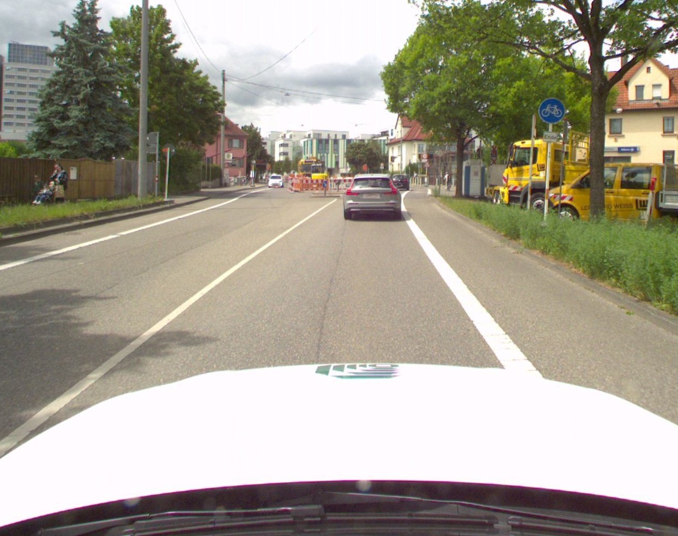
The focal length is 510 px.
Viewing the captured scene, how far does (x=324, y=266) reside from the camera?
8444 millimetres

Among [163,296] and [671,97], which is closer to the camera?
[163,296]

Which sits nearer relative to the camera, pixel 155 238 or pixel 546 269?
pixel 546 269

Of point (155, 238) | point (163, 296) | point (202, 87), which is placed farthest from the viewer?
point (202, 87)

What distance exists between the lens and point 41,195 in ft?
55.9

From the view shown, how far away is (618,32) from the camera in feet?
25.5

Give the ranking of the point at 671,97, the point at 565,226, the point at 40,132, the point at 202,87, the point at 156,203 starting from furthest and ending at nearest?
the point at 671,97
the point at 202,87
the point at 40,132
the point at 156,203
the point at 565,226

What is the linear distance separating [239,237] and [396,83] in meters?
18.2

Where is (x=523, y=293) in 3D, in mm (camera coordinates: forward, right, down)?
(6390, 2266, 290)

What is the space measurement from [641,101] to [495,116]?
2395 centimetres

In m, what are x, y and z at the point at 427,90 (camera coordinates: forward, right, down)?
(25.33, 4.58, -9.05)

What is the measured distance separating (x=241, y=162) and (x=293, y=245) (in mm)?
70190

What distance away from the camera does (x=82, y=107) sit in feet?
81.9

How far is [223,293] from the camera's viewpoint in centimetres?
664

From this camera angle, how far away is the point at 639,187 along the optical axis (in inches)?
498

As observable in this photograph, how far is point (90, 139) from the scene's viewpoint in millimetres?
25354

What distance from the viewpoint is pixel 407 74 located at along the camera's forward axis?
84.1ft

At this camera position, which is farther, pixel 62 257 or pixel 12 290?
pixel 62 257

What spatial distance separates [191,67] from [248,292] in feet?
111

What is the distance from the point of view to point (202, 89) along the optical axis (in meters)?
32.7

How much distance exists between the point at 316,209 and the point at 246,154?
6063 cm

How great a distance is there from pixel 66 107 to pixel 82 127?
1.66m

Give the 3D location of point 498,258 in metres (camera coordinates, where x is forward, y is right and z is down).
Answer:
(8.91, 2.76, -0.18)
